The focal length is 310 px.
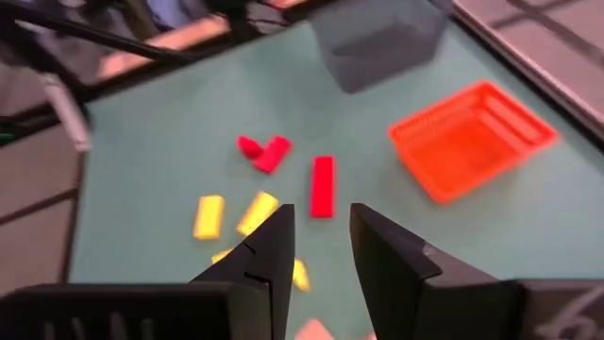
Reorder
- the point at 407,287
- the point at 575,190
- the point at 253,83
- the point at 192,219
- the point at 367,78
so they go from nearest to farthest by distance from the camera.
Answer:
the point at 407,287 < the point at 575,190 < the point at 192,219 < the point at 367,78 < the point at 253,83

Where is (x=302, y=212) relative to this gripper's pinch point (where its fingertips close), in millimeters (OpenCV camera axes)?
(-7, 41, 308)

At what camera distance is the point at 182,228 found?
445 millimetres

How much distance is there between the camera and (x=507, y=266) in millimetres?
328

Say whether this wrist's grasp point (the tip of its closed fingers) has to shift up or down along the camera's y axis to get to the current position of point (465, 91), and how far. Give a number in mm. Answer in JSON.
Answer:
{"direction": "up", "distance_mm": 118}

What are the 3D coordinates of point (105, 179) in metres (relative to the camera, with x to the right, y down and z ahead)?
(-0.340, 0.020, 0.533)

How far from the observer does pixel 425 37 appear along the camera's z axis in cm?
46.5

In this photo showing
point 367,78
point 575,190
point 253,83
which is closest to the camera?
point 575,190

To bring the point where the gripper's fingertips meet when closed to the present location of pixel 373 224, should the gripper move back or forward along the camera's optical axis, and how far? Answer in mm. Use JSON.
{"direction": "back", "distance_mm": 22}

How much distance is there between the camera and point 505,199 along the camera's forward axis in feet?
1.200

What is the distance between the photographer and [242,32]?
634mm

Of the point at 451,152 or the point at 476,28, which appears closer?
the point at 451,152

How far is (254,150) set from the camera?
1.529 feet

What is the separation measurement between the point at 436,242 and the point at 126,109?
24.27 inches

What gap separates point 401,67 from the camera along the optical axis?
1.636 ft

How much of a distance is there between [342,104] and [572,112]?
30.7 cm

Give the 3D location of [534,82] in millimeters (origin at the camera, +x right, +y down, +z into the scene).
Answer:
(334, -122, 432)

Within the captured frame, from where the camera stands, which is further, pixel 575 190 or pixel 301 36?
pixel 301 36

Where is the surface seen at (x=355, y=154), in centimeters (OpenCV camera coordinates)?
(8.1, -2.0, 44.8)

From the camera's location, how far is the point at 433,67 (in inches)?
19.83

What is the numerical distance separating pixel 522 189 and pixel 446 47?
0.278 meters

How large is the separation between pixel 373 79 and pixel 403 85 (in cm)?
5.0

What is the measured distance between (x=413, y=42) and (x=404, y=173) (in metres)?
0.206

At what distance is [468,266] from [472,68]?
20.26 inches

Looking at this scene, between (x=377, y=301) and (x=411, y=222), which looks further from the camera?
(x=411, y=222)

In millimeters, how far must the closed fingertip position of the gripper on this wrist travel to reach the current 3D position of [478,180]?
290

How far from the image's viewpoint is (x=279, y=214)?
9.4cm
